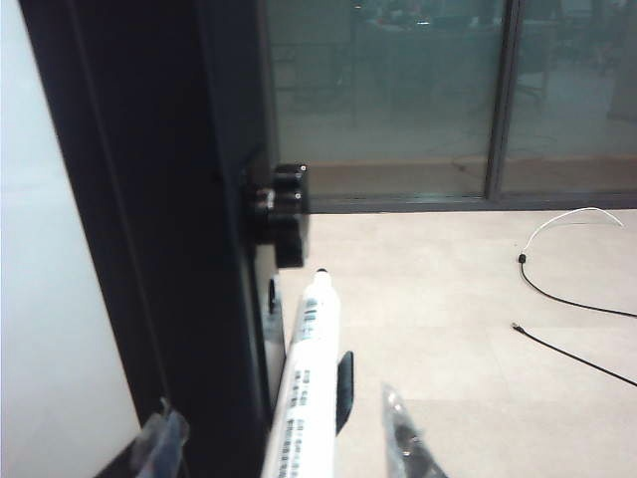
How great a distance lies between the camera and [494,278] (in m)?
1.687

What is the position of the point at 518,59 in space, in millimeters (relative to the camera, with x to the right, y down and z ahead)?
(800, -736, 1877)

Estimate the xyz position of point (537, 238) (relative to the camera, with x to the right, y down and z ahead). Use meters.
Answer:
(0.921, 0.004, 1.958)

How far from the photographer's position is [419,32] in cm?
184.3

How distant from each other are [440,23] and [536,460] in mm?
1584

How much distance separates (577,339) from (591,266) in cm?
49.1

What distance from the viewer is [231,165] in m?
0.075

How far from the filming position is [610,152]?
79.42 inches

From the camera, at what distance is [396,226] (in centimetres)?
208.9

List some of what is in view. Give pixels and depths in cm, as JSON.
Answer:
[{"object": "pen", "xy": [306, 389], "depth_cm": 10.7}]

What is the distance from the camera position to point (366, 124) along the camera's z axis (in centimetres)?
201.4

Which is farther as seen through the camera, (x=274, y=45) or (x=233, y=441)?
(x=274, y=45)

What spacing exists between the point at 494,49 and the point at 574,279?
96.9cm

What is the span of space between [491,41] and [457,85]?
20.4 centimetres

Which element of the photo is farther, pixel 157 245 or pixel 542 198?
pixel 542 198

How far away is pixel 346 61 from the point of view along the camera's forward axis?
1.895m

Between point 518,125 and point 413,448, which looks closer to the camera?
point 413,448

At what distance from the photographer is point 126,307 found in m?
0.093
